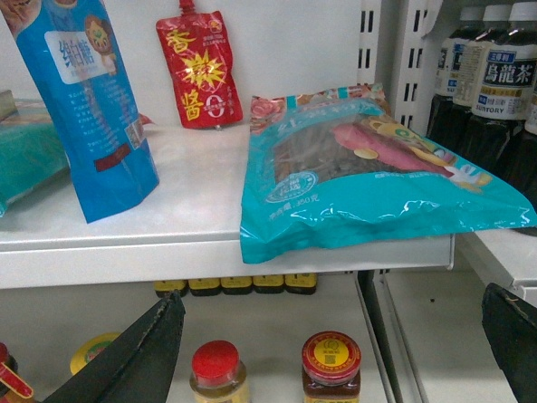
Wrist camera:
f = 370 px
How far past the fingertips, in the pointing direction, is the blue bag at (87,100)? Still 8.2 inches.
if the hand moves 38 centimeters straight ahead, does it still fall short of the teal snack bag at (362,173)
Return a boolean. False
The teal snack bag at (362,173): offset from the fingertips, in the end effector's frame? It's 1.7 inches right, 1.5 inches down and 7.4 inches forward.
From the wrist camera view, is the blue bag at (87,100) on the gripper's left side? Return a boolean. True
